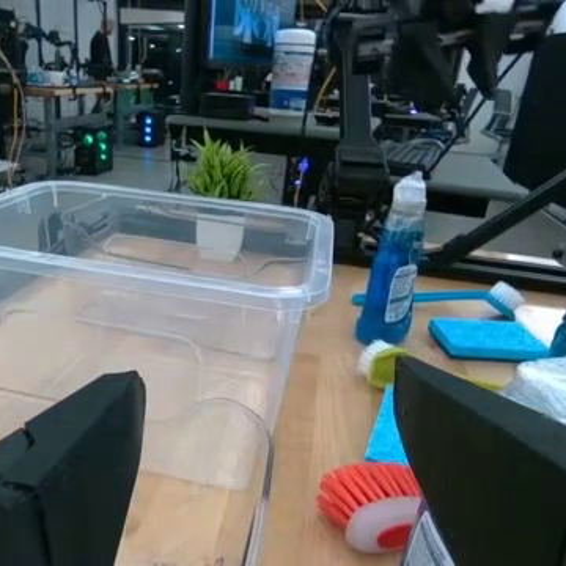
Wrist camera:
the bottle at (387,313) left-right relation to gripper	right
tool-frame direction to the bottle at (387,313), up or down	down
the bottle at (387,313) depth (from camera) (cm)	50
